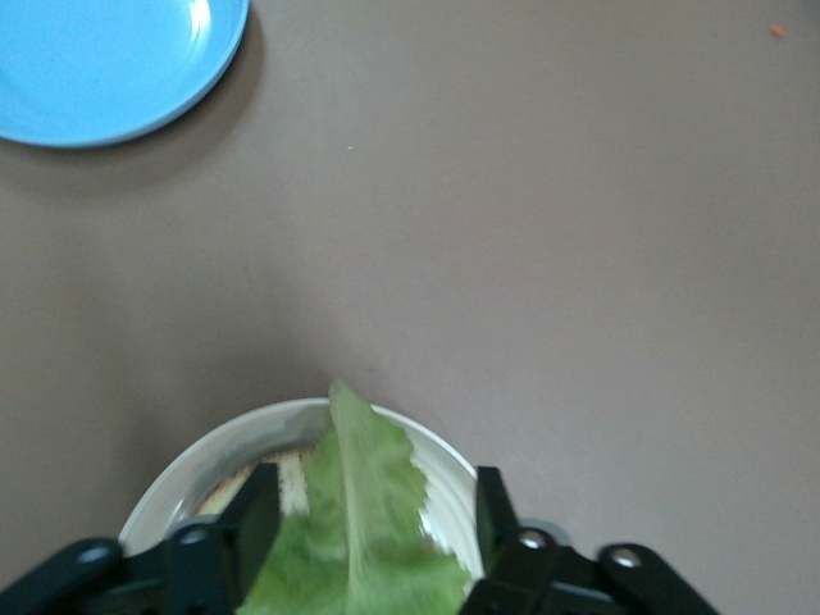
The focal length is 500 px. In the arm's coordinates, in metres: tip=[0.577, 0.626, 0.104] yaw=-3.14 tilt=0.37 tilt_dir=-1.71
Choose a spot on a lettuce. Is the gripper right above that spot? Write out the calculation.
Lettuce: pixel (365, 514)
Going straight down, the gripper lands at: (380, 478)
Gap right in the picture ≈ -0.006 m
Gap up in the picture ≈ -0.014 m
Picture right, in the arm's axes = (cos(yaw), sin(yaw)) = (cos(-3.14), sin(-3.14)) = (-1.000, -0.002)
Picture up, in the arm's axes = (-sin(yaw), cos(yaw)) = (0.002, -1.000)
Move = gap right · picture right + gap up · picture up = -0.006 · (-1.000, -0.002) + (-0.014) · (0.002, -1.000) = (0.006, 0.014) m
Target = tip + move = (0.577, 0.626) + (0.006, 0.014) = (0.583, 0.640) m
Distance to move = √(0.006² + 0.014²) = 0.015 m
Lined up (within 0.02 m)? 0.015 < 0.02, so yes
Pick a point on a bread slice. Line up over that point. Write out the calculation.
Bread slice: pixel (292, 482)
Going straight down, the gripper lands at: (380, 478)
Gap right in the picture ≈ -0.044 m
Gap up in the picture ≈ -0.004 m
Picture right, in the arm's axes = (cos(yaw), sin(yaw)) = (cos(-3.14), sin(-3.14)) = (-1.000, -0.002)
Picture up, in the arm's axes = (-sin(yaw), cos(yaw)) = (0.002, -1.000)
Move = gap right · picture right + gap up · picture up = -0.044 · (-1.000, -0.002) + (-0.004) · (0.002, -1.000) = (0.044, 0.004) m
Target = tip + move = (0.577, 0.626) + (0.044, 0.004) = (0.621, 0.630) m
Distance to move = √(0.044² + 0.004²) = 0.044 m
Lined up before the move (within 0.02 m)? 0.044 ≥ 0.02, so no
